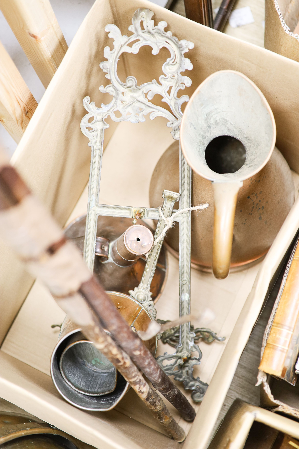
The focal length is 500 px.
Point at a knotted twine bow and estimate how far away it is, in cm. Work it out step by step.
Pixel: (171, 221)
Edge pixels: (145, 256), (207, 202)
Size in pixels = √((207 - 145)² + (256 - 202)²) = 82 px
Physical size ≈ 7.5 cm
Distance from the camera = focal length × physical size / size in pixels = 500 × 7.5 / 82 = 45.7 cm
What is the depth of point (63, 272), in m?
0.274
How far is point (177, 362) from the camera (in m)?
0.471
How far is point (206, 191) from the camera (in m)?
0.455
